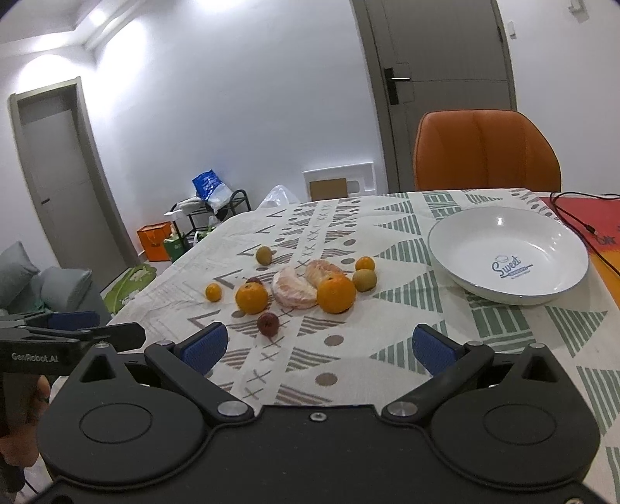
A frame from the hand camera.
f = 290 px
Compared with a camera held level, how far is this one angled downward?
28 deg
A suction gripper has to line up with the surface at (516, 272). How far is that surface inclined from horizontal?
1 deg
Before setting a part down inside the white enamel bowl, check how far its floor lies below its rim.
0.033 m
